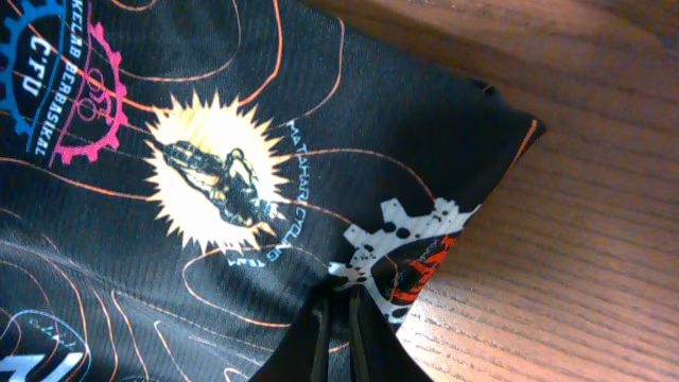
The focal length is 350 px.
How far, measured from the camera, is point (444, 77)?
74mm

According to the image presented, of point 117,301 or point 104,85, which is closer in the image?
point 104,85

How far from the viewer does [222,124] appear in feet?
0.282

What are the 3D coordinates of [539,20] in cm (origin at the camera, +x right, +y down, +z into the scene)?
(4.4, -3.6, 7.3)

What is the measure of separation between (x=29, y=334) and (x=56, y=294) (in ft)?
0.110

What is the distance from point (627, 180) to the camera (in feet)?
0.256

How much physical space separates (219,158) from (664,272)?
4.44 inches

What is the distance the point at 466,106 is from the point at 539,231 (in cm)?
3.8

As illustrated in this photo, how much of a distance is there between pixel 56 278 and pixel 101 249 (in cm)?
2.8

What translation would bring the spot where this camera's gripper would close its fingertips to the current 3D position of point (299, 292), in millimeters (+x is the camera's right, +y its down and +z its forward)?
(-10, -7, -2)

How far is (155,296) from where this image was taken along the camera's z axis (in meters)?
0.109

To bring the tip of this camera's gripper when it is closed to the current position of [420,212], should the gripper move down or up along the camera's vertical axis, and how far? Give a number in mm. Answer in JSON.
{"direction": "up", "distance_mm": 29}

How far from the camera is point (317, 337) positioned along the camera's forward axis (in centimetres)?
7.0

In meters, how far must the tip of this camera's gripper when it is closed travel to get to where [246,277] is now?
0.027

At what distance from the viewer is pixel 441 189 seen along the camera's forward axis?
7.9 cm

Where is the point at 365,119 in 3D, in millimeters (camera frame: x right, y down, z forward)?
(7, -16, 78)

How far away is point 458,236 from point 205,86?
7.2cm

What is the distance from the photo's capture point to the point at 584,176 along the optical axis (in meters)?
0.080

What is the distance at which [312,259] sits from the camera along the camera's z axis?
89 millimetres

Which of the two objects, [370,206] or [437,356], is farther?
[437,356]

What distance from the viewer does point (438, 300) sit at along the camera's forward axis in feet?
0.321

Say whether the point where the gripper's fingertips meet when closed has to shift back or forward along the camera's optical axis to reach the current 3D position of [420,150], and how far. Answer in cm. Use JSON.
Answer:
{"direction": "back", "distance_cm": 1.7}

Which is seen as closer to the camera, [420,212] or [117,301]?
[420,212]

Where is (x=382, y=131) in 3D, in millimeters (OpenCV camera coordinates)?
(10, -13, 78)
